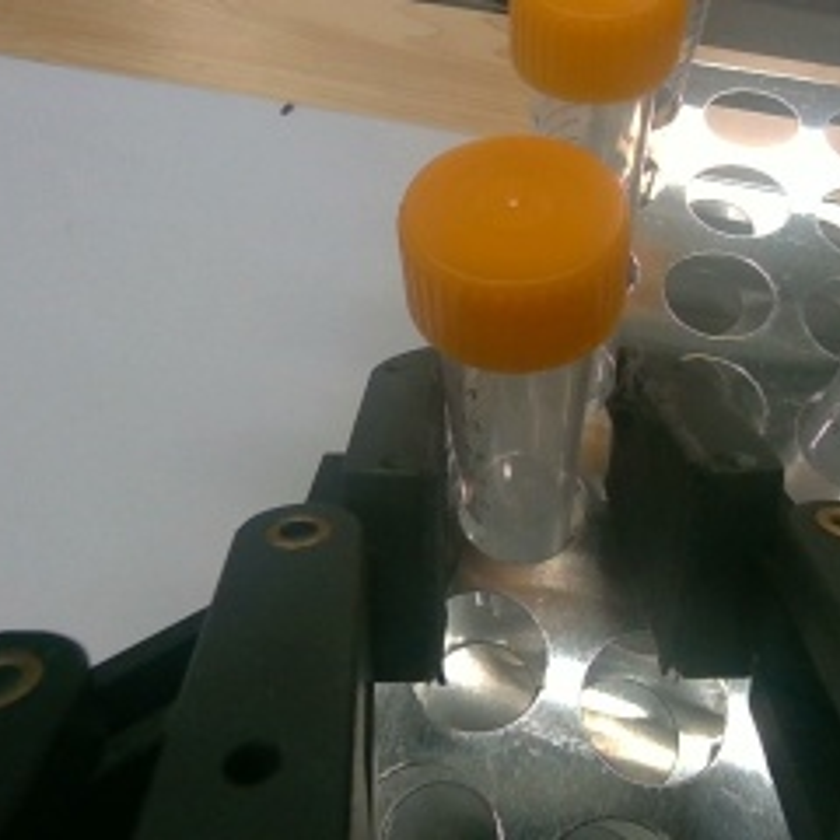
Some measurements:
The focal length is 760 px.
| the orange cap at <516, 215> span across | 17mm |
